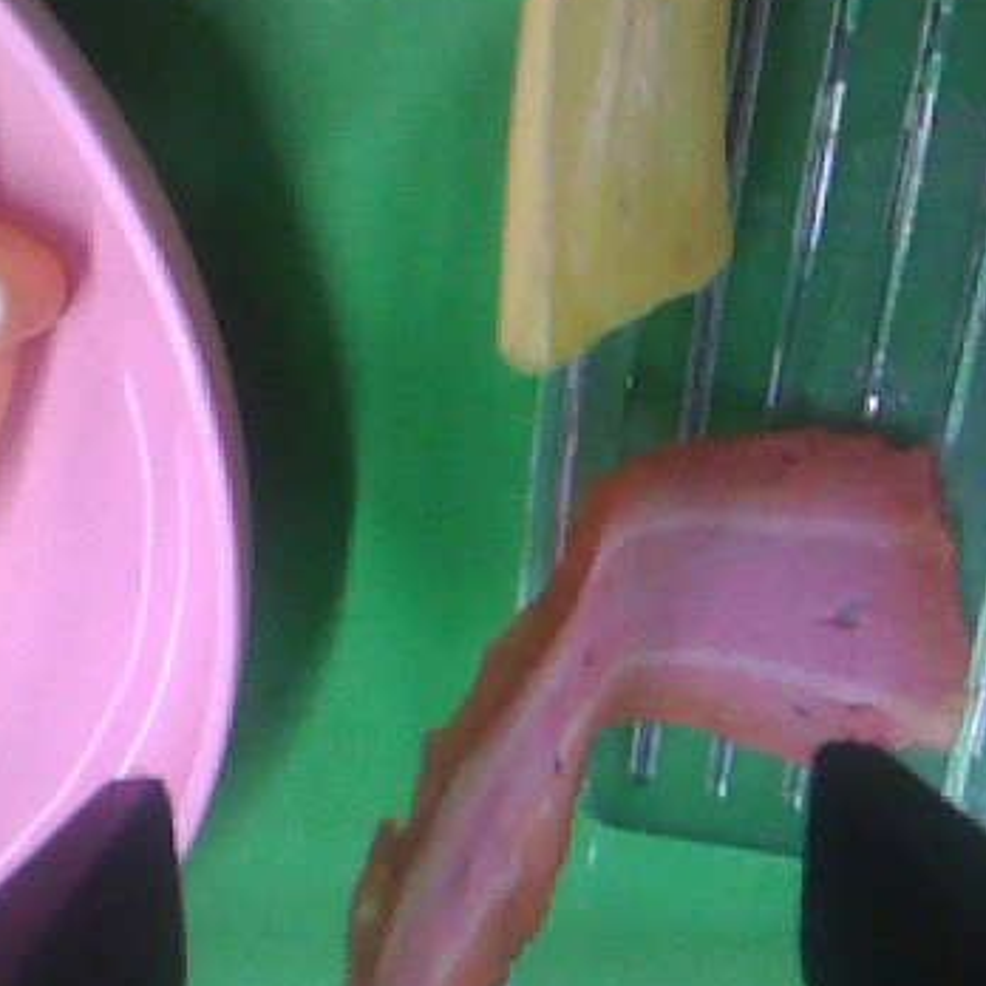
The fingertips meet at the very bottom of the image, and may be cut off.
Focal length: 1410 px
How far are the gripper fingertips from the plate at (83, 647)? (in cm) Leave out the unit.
12
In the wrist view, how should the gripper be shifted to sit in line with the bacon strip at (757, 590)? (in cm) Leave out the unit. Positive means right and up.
4, 0
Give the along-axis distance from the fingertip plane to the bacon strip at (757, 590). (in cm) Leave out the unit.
7
